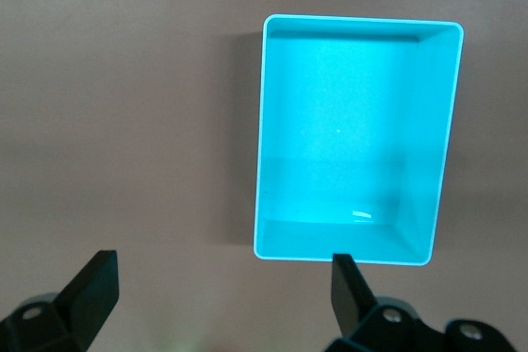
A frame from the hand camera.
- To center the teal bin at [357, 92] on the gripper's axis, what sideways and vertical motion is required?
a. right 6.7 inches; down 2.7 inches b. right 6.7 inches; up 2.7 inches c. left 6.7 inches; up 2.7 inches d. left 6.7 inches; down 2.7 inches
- b
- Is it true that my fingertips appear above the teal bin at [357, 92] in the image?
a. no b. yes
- a
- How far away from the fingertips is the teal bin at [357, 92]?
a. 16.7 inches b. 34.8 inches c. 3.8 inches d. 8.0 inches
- a
